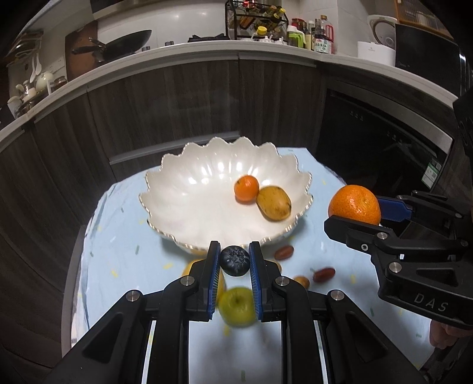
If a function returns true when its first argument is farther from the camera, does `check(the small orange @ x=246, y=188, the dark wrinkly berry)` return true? yes
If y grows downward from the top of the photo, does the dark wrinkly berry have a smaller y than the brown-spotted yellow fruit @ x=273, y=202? no
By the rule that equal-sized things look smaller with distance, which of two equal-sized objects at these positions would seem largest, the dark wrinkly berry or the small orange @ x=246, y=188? the dark wrinkly berry
